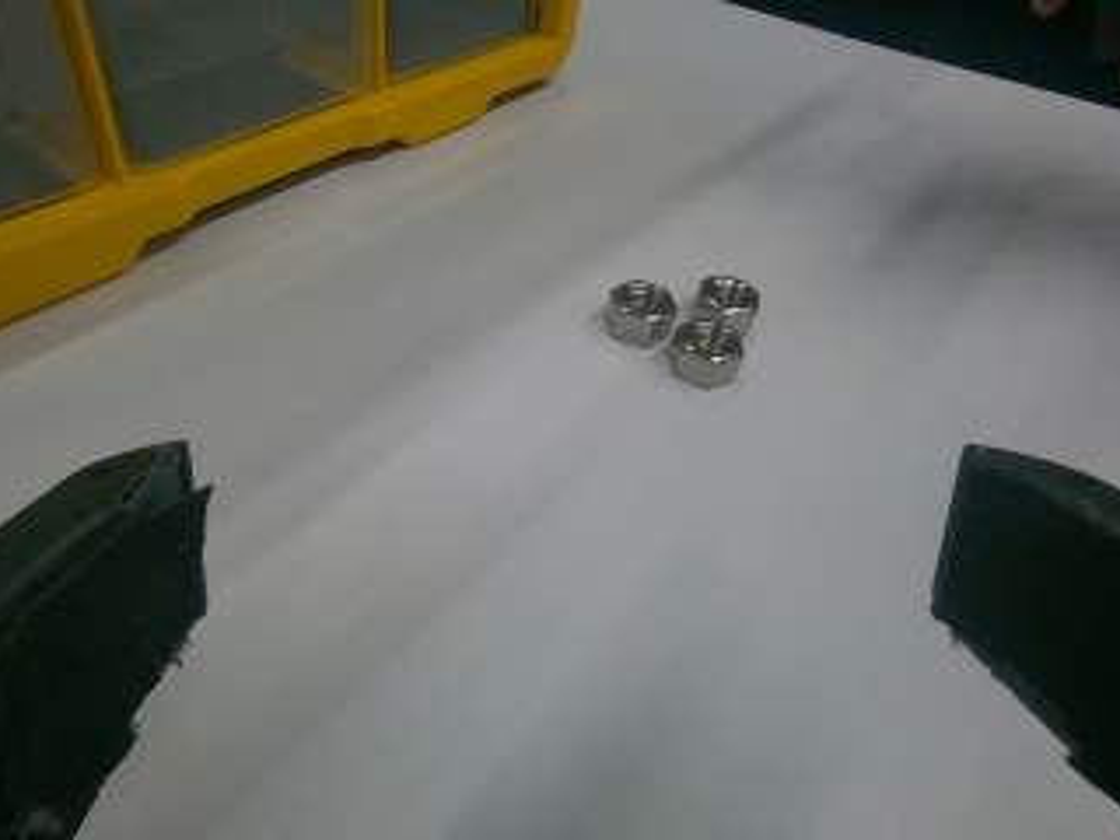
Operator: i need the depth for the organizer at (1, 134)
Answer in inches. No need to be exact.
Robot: It's roughly 9 inches from the lens.
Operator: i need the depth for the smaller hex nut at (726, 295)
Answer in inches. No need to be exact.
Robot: It's roughly 11 inches from the lens.
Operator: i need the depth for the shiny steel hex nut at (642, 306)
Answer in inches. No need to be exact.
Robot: It's roughly 10 inches from the lens.
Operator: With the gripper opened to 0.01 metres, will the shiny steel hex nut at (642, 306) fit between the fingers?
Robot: nope
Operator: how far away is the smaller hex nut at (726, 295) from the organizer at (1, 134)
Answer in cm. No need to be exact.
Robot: roughly 24 centimetres
